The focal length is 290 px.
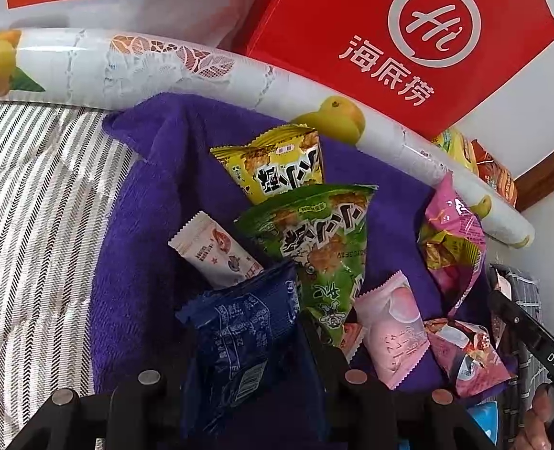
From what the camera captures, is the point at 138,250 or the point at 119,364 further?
the point at 138,250

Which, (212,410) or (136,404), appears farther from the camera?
(212,410)

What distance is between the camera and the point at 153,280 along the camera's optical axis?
10.9 centimetres

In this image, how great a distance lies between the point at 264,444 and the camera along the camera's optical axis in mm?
109

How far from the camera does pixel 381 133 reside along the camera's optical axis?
0.696ft

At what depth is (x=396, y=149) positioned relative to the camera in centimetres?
22.4

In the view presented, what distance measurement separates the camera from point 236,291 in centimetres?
10.5

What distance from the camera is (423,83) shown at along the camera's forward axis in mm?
219

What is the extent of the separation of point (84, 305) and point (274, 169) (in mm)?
124

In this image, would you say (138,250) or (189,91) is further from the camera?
(189,91)

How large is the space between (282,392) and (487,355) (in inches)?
6.94

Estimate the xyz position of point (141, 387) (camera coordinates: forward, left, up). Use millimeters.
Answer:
(63, 35, -43)

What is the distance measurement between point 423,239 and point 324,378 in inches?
8.39

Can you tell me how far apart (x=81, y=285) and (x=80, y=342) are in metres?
0.030

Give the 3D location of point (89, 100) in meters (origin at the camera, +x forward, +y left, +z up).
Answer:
(0.150, 0.119, 0.084)

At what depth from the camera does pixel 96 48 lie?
125mm

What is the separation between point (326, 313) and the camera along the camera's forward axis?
12.2 cm
